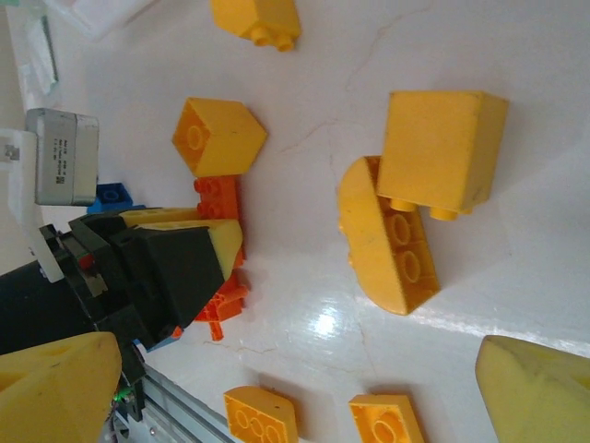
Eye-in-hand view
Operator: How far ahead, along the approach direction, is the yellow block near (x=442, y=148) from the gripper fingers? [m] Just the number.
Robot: 0.048
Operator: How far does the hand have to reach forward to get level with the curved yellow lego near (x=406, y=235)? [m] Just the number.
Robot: 0.064
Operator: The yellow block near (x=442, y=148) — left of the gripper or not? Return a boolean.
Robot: false
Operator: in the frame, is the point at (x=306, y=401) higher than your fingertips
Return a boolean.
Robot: false
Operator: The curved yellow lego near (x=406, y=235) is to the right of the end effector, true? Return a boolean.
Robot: true
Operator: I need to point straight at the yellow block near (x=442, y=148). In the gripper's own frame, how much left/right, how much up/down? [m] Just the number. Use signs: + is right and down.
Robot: (0.047, -0.041)
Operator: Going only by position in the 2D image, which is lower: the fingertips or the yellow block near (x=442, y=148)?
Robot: the fingertips
